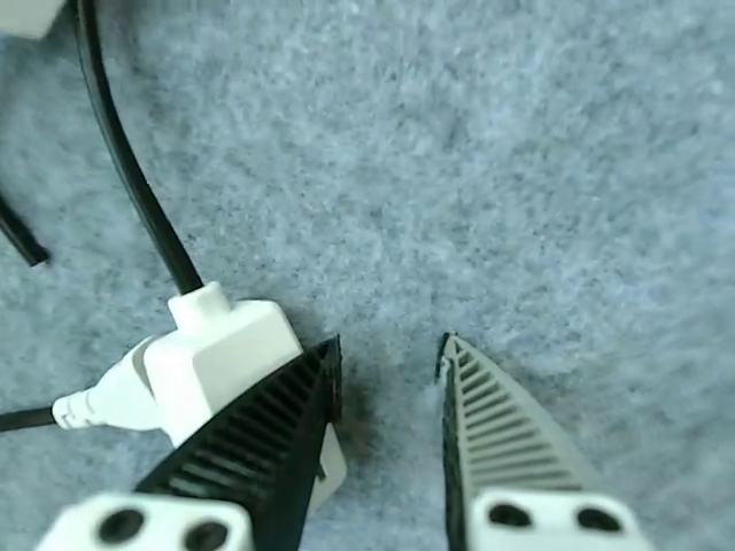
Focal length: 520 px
How far away from the viewer does the white outlet block at pixel (217, 367) sit (centimetres)? Leave out the unit. -> 10.4
Is the surface at (627, 100) in excess of 20 cm from the lens? -> no
So how far is the surface at (552, 153) from the white outlet block at pixel (217, 367) (centimetres)? Leave out the unit. -> 7.8
